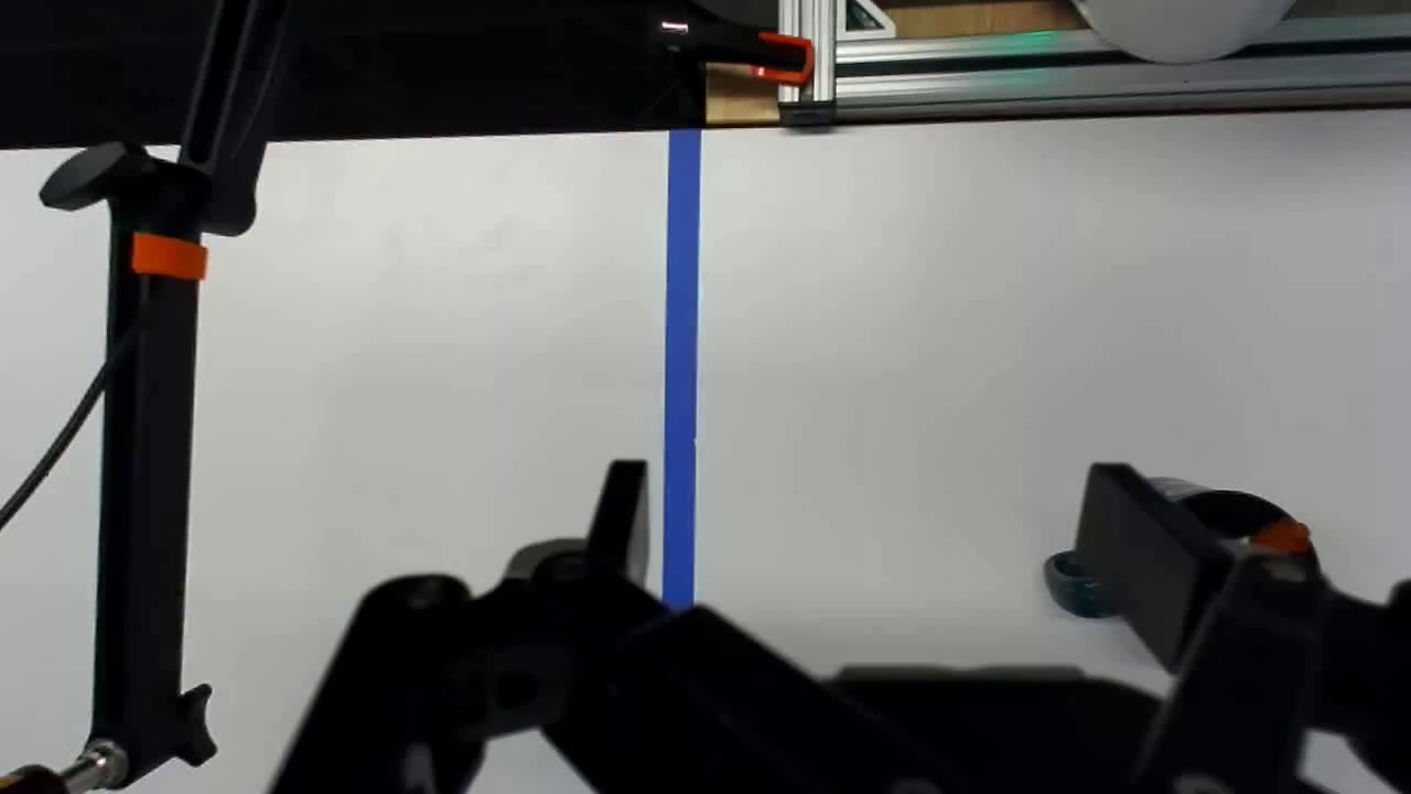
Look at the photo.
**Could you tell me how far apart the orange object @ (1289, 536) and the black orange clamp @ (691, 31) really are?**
about 47.0cm

